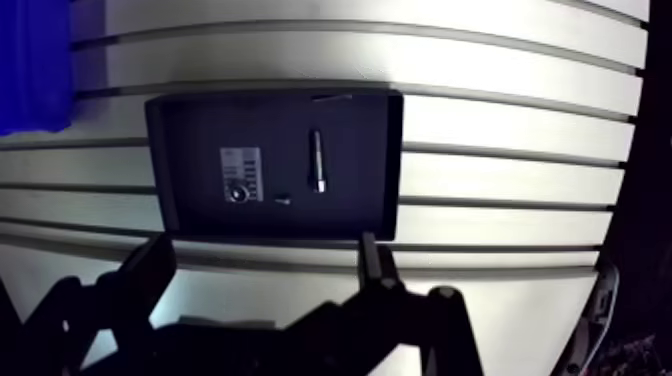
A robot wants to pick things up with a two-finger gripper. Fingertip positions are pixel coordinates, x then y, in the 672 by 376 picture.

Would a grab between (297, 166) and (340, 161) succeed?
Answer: Yes

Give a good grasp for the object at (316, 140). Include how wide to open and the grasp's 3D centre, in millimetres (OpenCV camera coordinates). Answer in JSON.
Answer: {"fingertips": [[299, 159], [338, 159]], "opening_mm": 33, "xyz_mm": [-11, -32, 320]}

